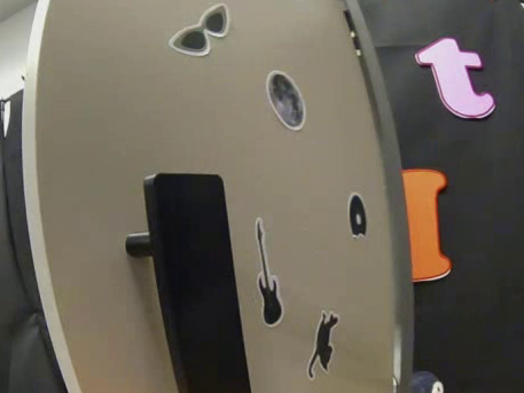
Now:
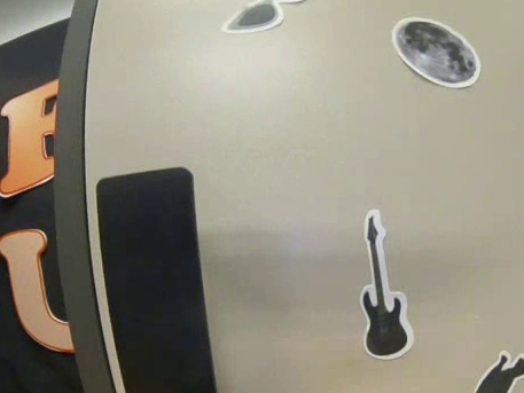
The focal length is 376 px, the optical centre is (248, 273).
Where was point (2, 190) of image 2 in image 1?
hidden
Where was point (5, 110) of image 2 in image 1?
hidden
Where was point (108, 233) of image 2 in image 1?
moved
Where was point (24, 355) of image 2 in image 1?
hidden
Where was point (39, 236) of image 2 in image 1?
hidden
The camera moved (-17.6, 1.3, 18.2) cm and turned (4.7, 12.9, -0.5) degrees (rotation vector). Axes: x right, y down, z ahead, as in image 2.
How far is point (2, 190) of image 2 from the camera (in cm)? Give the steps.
In image 1: hidden, so can't triangulate
Estimated depth: about 69.5 cm
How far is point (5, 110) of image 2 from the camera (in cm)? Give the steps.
In image 1: hidden, so can't triangulate
Estimated depth: about 68.8 cm
